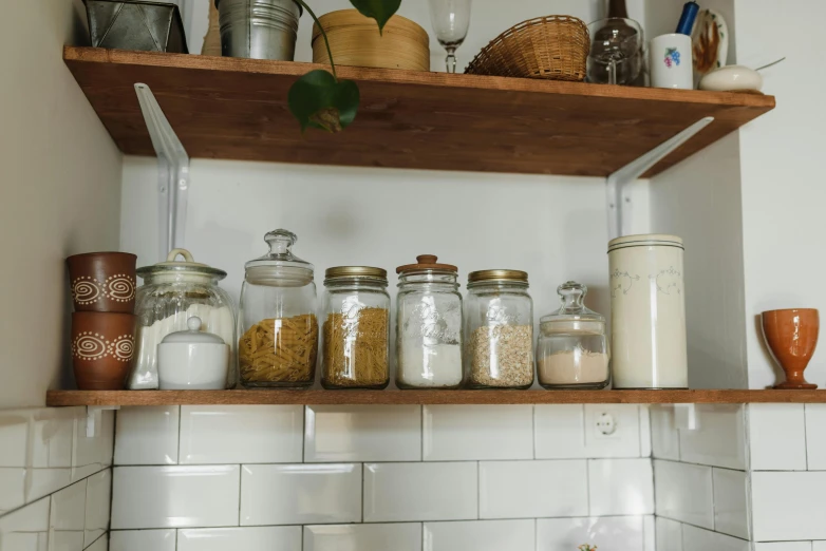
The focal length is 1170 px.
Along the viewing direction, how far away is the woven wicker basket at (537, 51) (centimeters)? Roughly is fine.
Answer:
166 cm.
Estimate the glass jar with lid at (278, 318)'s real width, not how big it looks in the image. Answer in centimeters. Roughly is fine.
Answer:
11 cm.
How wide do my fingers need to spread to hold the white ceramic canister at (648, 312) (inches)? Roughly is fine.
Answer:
4 in.
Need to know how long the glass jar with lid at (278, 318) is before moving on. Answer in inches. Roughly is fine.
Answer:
9 in.
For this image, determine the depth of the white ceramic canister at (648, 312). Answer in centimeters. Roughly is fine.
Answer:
171 cm.
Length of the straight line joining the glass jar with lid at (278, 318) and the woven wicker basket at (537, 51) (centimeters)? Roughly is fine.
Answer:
53 cm.
